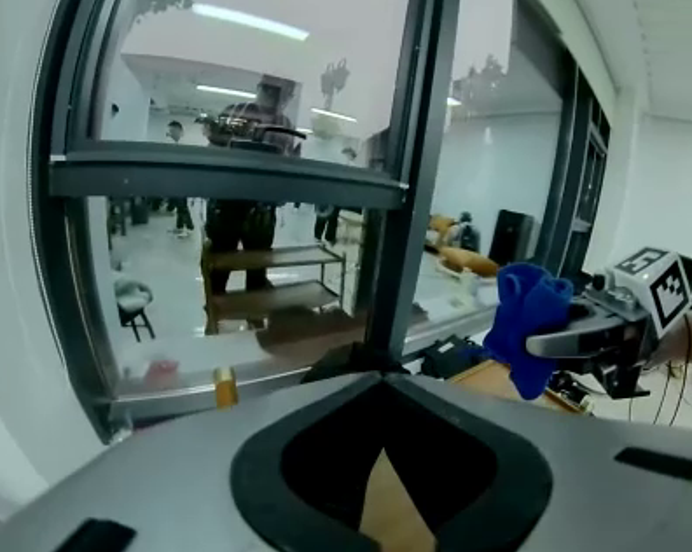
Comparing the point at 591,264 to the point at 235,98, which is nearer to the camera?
the point at 235,98

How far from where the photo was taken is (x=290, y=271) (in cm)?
82.1

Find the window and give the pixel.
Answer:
(250, 138)

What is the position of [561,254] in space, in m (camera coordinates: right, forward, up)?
(1.665, 1.648, 0.137)

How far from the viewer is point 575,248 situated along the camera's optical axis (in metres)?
1.948

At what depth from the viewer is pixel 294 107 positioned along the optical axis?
56.1cm

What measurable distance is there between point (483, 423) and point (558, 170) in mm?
2306

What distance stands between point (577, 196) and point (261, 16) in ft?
7.305

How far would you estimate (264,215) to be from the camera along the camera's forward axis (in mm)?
714

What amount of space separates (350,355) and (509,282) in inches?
24.49

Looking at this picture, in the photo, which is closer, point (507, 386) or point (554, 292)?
point (554, 292)

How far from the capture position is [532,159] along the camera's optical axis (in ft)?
4.436

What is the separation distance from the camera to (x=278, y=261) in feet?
2.589

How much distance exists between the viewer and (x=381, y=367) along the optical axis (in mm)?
813

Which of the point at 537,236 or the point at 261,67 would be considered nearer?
the point at 261,67

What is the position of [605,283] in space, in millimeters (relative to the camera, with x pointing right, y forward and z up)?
(283, 211, -16)

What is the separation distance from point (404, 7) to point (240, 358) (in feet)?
4.246

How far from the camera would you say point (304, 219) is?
76.5cm
